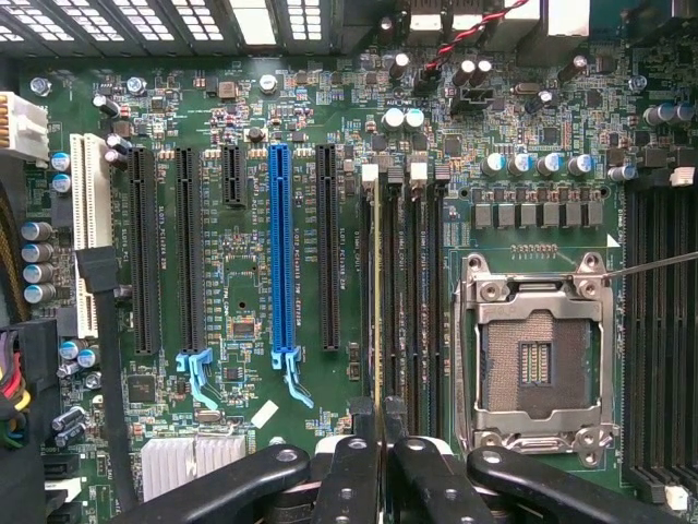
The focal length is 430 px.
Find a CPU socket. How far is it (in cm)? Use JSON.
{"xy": [534, 333], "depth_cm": 20.0}
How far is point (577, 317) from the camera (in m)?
0.20
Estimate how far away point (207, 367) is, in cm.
19.9
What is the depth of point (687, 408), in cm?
20.5
